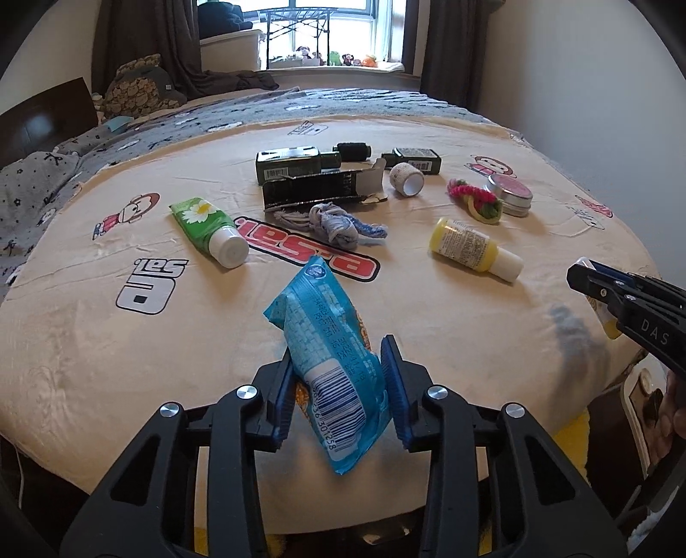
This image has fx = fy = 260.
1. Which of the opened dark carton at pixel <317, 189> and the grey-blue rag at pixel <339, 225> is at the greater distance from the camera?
Of the opened dark carton at pixel <317, 189> and the grey-blue rag at pixel <339, 225>, the one with the larger depth is the opened dark carton.
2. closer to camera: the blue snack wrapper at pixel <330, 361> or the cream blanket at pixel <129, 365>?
Of the blue snack wrapper at pixel <330, 361> and the cream blanket at pixel <129, 365>, the one in front from the camera's view is the blue snack wrapper.
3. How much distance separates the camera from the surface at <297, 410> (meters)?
The range from the camera to the surface at <297, 410> is 0.127 m.
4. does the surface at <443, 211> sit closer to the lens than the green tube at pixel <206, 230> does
no
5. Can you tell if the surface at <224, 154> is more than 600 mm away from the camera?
no
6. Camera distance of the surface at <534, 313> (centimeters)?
Along the camera's viewing axis, the surface at <534, 313> is 17.0 cm out.
